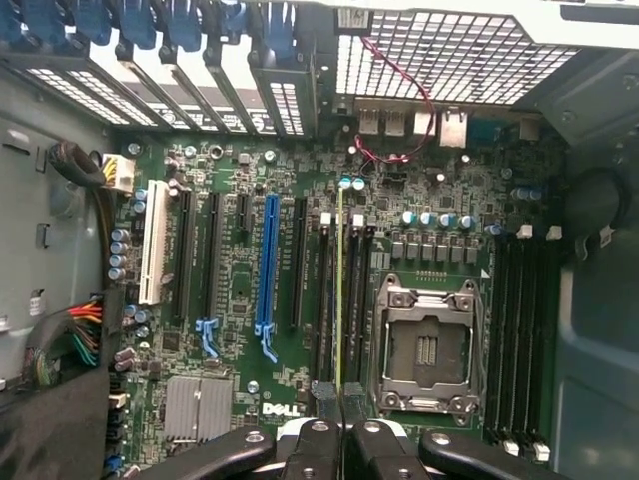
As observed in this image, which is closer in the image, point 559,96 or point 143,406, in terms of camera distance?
point 559,96

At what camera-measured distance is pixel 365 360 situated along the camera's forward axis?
0.278 metres

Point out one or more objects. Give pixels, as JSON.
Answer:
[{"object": "ram", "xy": [339, 290]}]

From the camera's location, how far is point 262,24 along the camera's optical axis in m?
0.168

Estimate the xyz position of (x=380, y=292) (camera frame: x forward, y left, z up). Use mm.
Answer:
(279, -44, -34)

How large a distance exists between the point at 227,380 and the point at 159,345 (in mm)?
55

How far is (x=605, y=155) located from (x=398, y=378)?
193 mm

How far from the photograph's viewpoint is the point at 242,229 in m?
0.275

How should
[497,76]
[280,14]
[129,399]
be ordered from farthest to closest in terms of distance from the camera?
[129,399] → [497,76] → [280,14]

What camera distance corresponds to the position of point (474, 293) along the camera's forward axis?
0.278 metres

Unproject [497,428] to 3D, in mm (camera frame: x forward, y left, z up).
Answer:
(272, -125, -128)

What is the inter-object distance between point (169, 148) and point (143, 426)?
0.663ft

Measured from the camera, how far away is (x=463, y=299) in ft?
0.901

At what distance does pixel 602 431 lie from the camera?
0.229 m

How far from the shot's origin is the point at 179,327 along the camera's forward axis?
28.3 centimetres

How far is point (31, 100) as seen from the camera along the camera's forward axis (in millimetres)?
210

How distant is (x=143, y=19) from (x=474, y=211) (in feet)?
0.758

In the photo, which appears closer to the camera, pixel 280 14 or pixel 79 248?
pixel 280 14
